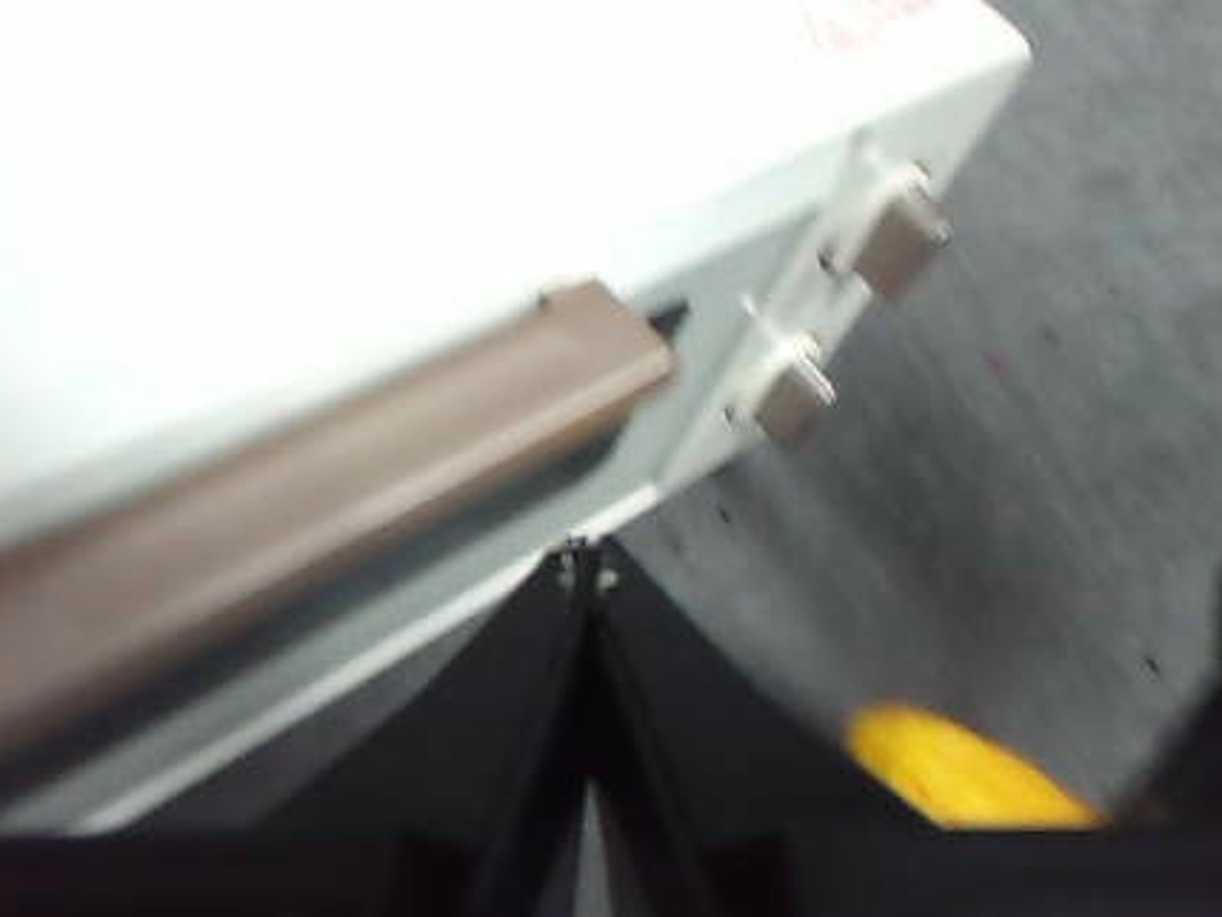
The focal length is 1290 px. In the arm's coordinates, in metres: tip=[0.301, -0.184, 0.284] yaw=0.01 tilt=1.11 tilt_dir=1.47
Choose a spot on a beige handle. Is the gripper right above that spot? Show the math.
Beige handle: at (35, 632)
Spot straight below the gripper: (477, 882)
Error right in the picture: about -0.065 m
Error up in the picture: about 0.033 m
Picture right, in the arm's axes = (cos(yaw), sin(yaw)) = (cos(0.01), sin(0.01)) = (1.000, 0.010)
Picture up, in the arm's axes = (-sin(yaw), cos(yaw)) = (-0.010, 1.000)
Move = error right * picture right + error up * picture up = -0.065 * (1.000, 0.010) + 0.033 * (-0.010, 1.000) = (-0.065, 0.032) m
Goal = tip + move = (0.301, -0.184) + (-0.065, 0.032) = (0.236, -0.152) m
Length of the move = sqrt((-0.065)^2 + 0.032^2) = 0.072 m
Lined up (within 0.02 m)? 0.072 >= 0.02, so no
